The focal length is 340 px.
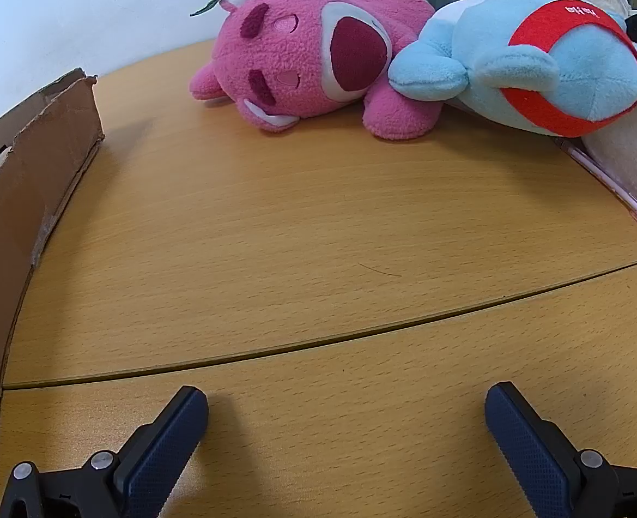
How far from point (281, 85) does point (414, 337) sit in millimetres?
196

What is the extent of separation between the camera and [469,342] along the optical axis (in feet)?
0.419

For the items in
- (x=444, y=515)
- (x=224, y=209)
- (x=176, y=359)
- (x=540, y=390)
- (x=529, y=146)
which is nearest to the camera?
(x=444, y=515)

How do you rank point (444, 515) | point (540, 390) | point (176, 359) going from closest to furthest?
1. point (444, 515)
2. point (540, 390)
3. point (176, 359)

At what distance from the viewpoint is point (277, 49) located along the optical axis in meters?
0.204

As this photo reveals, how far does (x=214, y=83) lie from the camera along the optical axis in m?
0.286

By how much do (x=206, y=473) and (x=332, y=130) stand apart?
24.0 centimetres

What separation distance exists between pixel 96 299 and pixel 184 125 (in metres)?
0.199

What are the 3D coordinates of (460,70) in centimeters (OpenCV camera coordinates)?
(8.9, -12.6, 18.0)

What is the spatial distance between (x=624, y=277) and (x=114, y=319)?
0.964ft

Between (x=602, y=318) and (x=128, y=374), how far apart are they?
23.7cm

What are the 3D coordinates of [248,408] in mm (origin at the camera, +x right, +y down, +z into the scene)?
(-28, 57, 118)

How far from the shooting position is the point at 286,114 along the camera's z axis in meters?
0.249

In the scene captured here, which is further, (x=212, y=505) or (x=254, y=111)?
(x=254, y=111)

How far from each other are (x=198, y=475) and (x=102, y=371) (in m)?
0.071

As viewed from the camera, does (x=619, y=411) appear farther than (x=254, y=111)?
No

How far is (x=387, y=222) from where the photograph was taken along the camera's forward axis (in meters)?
0.178

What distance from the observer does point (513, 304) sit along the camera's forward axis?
0.451 feet

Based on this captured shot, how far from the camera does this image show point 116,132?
1.032ft

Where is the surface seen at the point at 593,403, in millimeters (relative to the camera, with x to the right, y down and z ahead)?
(120, 61, 99)

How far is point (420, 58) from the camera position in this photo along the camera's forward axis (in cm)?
19.7

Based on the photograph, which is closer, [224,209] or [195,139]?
[224,209]

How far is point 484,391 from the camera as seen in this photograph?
0.370ft
